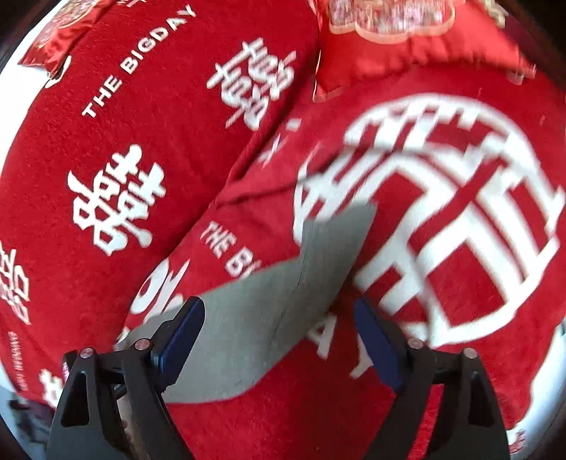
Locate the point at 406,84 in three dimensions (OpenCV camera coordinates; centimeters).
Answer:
(16.3, -19.6, 18.8)

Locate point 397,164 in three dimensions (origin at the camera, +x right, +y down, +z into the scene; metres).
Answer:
(0.112, -0.070, 0.172)

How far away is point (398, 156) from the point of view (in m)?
0.173

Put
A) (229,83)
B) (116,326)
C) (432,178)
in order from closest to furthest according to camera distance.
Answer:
(432,178) → (229,83) → (116,326)

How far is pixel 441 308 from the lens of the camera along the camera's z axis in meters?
0.115

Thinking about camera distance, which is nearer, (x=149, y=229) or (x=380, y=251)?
(x=380, y=251)

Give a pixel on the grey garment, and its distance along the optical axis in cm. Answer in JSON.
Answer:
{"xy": [283, 293], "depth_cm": 21.0}

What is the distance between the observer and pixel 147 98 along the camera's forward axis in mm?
268

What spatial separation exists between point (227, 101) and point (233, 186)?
0.159m

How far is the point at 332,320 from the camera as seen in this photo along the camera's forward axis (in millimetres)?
171

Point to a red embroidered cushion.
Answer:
(406, 32)

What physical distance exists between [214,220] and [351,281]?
265 millimetres

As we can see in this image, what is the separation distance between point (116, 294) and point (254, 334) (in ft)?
1.112

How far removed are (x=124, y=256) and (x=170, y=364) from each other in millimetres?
361

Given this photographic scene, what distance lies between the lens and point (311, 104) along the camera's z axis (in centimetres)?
33.2

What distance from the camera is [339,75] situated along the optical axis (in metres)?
0.277

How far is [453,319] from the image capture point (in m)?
0.106

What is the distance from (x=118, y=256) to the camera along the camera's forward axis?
0.327 meters

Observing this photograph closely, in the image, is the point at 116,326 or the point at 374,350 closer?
the point at 374,350
